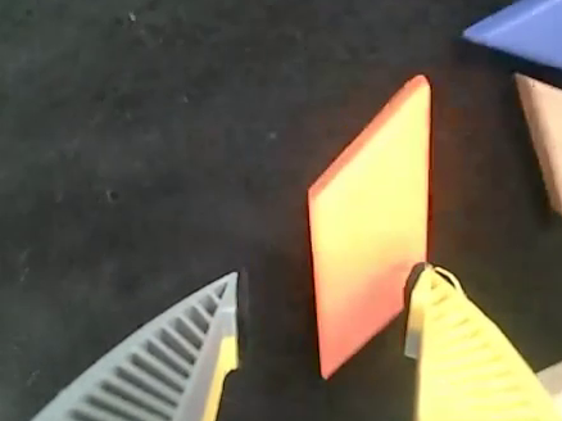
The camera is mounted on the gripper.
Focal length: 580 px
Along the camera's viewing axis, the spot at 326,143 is 12.6 cm out.
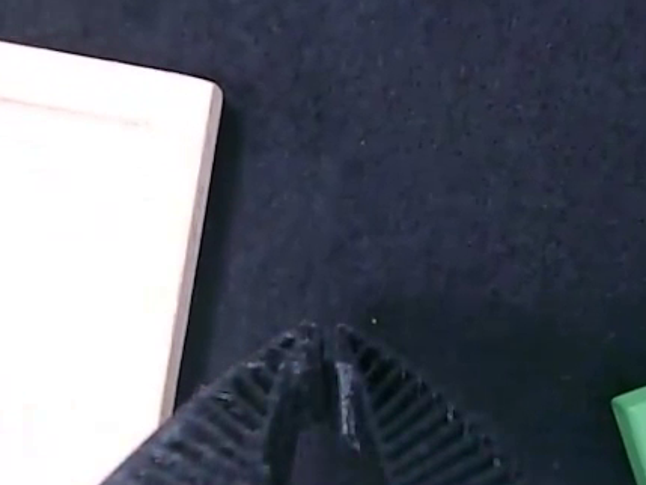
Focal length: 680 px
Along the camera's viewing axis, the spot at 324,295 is 13.6 cm out.
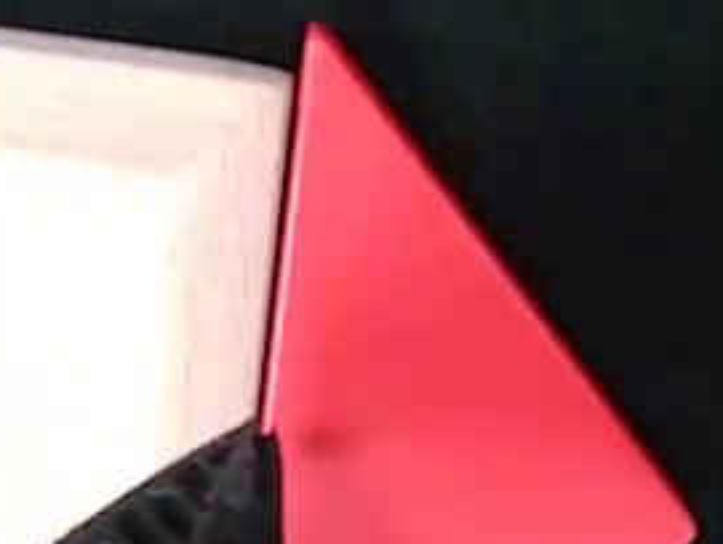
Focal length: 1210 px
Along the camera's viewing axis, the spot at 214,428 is 13.9 cm out.
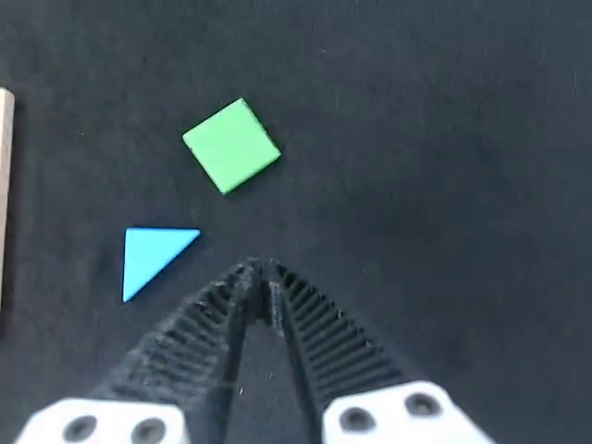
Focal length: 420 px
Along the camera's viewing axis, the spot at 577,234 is 24.5 cm out.
